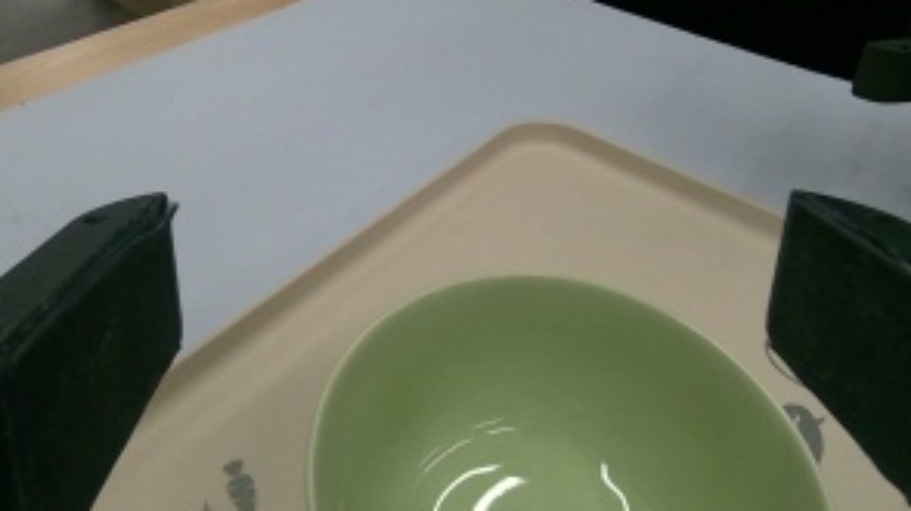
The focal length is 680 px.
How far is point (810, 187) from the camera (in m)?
0.360
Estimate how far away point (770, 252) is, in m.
0.315
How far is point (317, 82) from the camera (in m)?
0.423
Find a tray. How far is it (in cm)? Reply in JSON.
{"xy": [556, 205], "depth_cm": 33.6}
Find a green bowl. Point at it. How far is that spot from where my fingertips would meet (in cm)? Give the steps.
Where the fingertips would meet: at (457, 227), depth ≈ 11.4 cm
Green bowl: at (543, 422), depth ≈ 21.6 cm
Ahead = object depth - fingertip depth = 21.6 - 11.4 = 10.2 cm
Right of the fingertips ≈ 3.6 cm
Down from the fingertips ≈ 6.9 cm
Straight-line distance = √(ahead² + right² + down²) = √(10.2² + 3.6² + 6.9²) = 12.8 cm
